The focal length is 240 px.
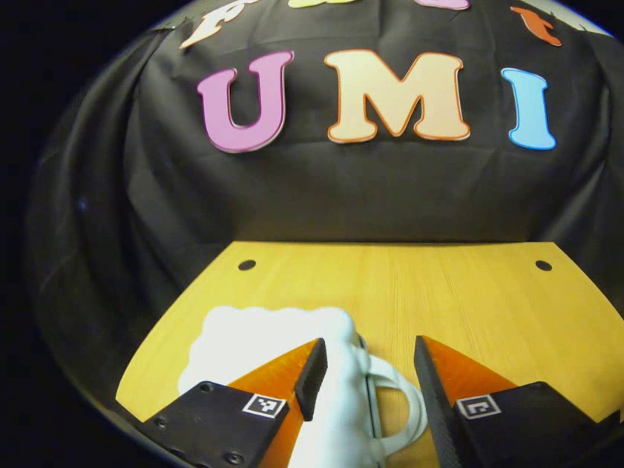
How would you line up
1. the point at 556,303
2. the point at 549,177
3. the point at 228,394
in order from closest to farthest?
1. the point at 228,394
2. the point at 556,303
3. the point at 549,177

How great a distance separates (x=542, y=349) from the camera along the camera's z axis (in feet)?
0.796

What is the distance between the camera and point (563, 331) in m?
0.248

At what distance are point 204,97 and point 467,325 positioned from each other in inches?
37.41

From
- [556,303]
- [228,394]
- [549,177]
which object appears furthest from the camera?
[549,177]

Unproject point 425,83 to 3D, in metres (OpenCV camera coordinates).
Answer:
(0.232, -0.414, 0.407)

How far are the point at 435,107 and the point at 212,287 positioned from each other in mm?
783

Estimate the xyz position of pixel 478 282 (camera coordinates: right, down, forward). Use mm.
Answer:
(405, 138, 467)

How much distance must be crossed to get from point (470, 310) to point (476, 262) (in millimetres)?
211

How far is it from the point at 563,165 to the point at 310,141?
2.513 feet

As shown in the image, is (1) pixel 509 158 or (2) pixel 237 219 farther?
(2) pixel 237 219

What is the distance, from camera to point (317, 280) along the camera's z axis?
1.938 ft

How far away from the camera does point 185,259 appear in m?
0.868

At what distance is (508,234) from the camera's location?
1.825 feet

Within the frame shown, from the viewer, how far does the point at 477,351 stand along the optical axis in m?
0.306

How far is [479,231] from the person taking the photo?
0.578 meters

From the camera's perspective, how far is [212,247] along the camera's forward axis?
33.06 inches

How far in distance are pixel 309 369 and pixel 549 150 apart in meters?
0.795

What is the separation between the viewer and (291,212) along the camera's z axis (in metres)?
0.692

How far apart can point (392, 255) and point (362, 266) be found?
10.0 centimetres

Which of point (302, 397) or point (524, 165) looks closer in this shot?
point (302, 397)

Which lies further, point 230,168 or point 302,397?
point 230,168

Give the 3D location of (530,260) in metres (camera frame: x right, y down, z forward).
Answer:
(0.650, 0.087, 0.486)
